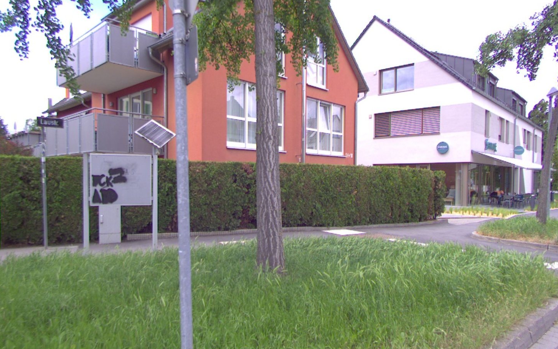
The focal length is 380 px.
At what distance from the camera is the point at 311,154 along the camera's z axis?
15.9 metres

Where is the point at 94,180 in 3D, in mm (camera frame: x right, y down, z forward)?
(-3021, 87, 6069)

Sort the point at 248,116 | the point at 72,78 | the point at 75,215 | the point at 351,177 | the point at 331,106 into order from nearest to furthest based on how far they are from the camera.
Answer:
the point at 72,78, the point at 75,215, the point at 351,177, the point at 248,116, the point at 331,106

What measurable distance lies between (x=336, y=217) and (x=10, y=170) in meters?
8.34

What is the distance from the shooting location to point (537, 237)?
9.81 meters

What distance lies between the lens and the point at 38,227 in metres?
8.14

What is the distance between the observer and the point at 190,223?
371 inches

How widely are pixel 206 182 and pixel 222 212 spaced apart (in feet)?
2.74

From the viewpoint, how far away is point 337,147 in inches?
709

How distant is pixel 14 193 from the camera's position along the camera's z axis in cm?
782

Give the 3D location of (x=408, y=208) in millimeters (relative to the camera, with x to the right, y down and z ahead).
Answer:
(4235, 1075, 12817)

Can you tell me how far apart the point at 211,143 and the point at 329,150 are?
263 inches

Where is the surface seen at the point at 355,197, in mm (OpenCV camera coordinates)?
(2247, 651, 11472)

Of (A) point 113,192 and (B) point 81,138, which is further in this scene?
(B) point 81,138

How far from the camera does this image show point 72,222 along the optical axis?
325 inches

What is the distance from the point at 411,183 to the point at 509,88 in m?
31.0

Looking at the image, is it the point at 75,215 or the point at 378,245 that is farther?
the point at 75,215

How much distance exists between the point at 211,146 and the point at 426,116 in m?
18.4

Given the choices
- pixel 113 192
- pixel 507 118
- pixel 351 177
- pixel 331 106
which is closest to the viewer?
pixel 113 192

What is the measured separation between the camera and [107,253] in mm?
7333

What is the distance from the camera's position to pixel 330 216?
36.6 ft

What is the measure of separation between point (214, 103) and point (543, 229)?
966cm

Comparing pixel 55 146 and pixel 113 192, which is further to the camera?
pixel 55 146
